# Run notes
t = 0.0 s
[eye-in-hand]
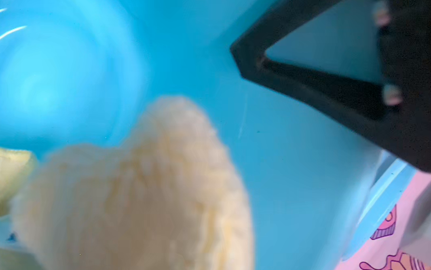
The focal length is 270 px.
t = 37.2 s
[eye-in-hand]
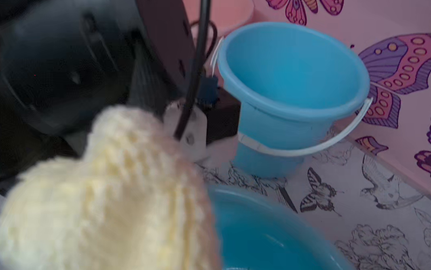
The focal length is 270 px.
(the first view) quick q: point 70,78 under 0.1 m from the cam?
nope
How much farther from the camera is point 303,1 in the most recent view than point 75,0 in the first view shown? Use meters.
0.45
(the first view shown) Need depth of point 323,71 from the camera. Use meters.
0.11
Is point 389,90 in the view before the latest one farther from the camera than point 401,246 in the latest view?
nope
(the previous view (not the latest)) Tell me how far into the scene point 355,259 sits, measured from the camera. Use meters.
0.57
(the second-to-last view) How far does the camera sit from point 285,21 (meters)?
0.10
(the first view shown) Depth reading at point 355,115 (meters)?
0.09
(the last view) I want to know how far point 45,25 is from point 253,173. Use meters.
0.45
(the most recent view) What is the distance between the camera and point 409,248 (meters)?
0.47
